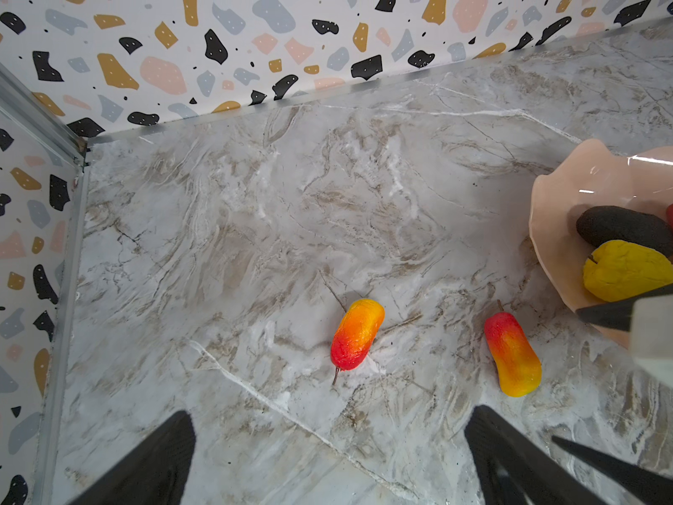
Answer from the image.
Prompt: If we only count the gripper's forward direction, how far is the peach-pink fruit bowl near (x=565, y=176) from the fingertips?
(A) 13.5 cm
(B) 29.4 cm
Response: B

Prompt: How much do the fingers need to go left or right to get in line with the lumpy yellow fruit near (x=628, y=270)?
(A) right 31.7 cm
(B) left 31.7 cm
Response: A

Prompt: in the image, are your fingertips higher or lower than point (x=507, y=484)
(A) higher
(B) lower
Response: A

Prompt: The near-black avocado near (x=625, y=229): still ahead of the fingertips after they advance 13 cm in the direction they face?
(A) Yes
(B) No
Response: A

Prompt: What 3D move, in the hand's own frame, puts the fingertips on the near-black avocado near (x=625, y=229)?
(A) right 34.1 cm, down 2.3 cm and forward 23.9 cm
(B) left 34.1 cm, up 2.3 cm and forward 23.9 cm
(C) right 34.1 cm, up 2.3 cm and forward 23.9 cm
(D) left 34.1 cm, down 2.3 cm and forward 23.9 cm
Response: A

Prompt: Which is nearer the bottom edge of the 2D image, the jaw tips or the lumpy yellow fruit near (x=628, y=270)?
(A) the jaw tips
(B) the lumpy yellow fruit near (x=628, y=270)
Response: A

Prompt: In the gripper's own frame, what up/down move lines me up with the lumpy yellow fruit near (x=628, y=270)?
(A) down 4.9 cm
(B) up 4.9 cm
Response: A

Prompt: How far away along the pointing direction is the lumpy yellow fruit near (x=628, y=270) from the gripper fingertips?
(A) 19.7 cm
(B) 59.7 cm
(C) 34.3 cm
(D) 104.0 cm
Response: A

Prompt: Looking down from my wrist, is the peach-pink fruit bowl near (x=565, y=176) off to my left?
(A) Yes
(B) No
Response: B

